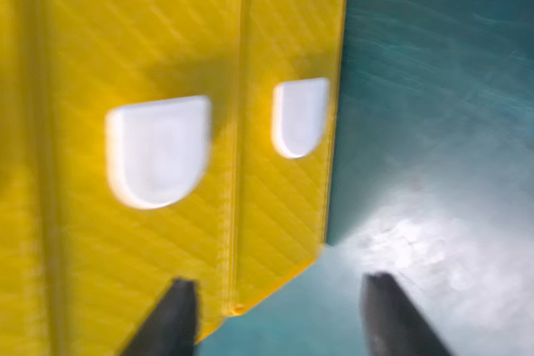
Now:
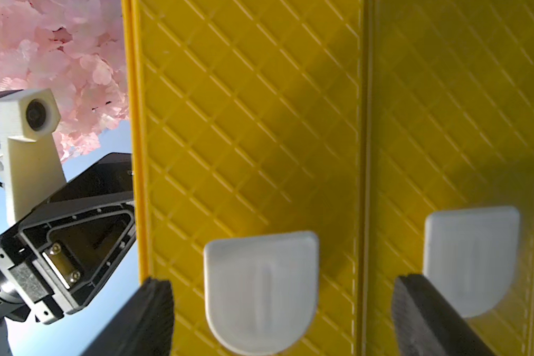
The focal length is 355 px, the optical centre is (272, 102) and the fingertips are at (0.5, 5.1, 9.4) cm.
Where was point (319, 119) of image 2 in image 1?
out of view
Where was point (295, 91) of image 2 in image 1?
out of view
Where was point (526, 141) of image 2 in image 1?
[217, 39]
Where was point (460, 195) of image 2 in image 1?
[156, 90]
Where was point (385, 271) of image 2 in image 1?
[69, 181]
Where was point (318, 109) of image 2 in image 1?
out of view
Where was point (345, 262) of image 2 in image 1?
[5, 176]
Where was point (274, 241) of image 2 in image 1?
out of view
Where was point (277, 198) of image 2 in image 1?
out of view
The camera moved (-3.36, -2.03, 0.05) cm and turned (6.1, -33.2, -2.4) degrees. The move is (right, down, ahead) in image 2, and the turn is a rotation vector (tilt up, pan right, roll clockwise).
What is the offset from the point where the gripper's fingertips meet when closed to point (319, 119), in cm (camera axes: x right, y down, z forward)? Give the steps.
Same point in image 1: out of view, so can't triangulate
Estimated depth ≈ 11.0 cm
Right of the camera = (x − centre x) × depth ÷ focal length = (319 − 272) × 11.0 ÷ 355 = 1.5 cm
Down from the camera = (y − centre y) × depth ÷ focal length = (119 − 102) × 11.0 ÷ 355 = 0.5 cm
From the fingertips = (right, down, depth) − fingertips = (1.5, 0.5, 11.0) − (0.5, 5.1, 9.4) = (1.0, -4.6, 1.6) cm
If I closed now, would that point be between the fingertips? no
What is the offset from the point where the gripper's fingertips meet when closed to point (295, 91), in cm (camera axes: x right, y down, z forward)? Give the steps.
Same point in image 1: out of view, so can't triangulate
Estimated depth ≈ 10.7 cm
Right of the camera = (x − centre x) × depth ÷ focal length = (295 − 272) × 10.7 ÷ 355 = 0.7 cm
Down from the camera = (y − centre y) × depth ÷ focal length = (91 − 102) × 10.7 ÷ 355 = -0.3 cm
From the fingertips = (right, down, depth) − fingertips = (0.7, -0.3, 10.7) − (0.5, 5.1, 9.4) = (0.2, -5.4, 1.3) cm
If I closed now, would that point be between the fingertips? no
